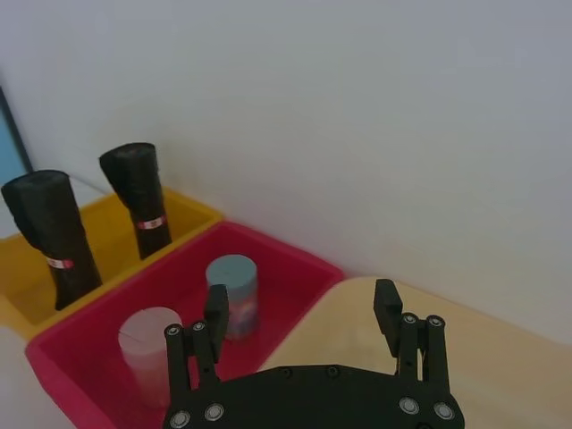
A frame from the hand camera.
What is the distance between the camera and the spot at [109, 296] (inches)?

About 13.3 in

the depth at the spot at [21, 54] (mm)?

About 628 mm

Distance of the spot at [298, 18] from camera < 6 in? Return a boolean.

False

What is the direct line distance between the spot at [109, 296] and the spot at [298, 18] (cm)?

About 30.8 cm

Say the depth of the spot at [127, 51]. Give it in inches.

About 17.7 in

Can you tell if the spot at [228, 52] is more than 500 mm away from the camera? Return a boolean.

False

